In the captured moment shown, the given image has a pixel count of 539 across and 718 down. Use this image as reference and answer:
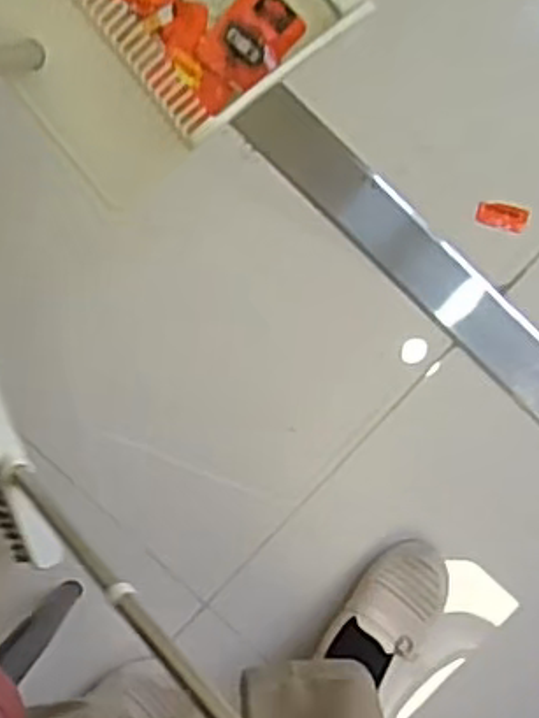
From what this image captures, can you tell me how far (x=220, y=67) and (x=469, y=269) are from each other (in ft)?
1.540

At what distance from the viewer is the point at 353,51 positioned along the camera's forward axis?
4.318 ft

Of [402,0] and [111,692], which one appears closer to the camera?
[111,692]

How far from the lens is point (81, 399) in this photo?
121.0 centimetres

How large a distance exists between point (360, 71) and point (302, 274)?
32.9 cm

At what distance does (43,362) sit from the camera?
1.215m

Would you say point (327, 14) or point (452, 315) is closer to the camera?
point (327, 14)

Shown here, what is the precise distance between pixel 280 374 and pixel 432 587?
297mm

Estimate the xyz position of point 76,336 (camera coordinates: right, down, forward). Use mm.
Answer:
(-232, -26, 1207)

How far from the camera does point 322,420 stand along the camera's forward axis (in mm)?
1136

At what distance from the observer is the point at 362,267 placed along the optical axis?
1110mm

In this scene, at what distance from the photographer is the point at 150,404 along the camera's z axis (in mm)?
1201

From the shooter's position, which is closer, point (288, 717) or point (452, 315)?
point (288, 717)

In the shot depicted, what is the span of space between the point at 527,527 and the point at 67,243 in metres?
0.843

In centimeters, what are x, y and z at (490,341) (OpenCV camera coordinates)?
(25.5, -1.9, 117.1)

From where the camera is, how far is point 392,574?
111.8 centimetres

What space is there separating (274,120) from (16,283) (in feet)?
1.368

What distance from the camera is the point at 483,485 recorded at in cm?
163.8

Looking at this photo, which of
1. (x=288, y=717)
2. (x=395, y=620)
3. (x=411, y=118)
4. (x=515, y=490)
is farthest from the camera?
(x=515, y=490)

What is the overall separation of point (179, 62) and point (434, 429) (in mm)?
1010

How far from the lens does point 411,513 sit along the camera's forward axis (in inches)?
70.35

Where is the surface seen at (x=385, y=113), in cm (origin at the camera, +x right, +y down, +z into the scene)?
(14.3, -30.1, 127.6)

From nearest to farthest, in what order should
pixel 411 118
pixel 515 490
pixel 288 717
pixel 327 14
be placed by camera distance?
pixel 327 14 < pixel 288 717 < pixel 411 118 < pixel 515 490
